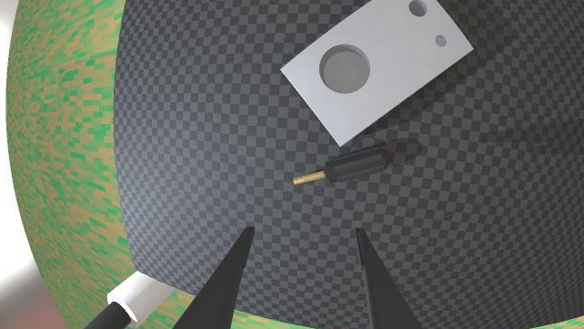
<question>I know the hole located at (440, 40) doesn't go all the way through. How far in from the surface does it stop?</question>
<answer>5 mm</answer>
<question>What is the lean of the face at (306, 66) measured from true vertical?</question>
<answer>90 degrees</answer>
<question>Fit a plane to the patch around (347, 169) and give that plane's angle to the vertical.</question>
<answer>84 degrees</answer>
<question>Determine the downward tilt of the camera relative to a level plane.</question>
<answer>71 degrees</answer>
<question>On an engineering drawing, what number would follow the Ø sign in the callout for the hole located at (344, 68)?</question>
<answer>39 mm</answer>
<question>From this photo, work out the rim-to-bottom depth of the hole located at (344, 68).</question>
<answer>26 mm</answer>
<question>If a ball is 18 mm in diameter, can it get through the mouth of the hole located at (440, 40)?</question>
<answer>no</answer>
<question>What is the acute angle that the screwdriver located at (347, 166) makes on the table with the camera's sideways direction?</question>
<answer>19 degrees</answer>
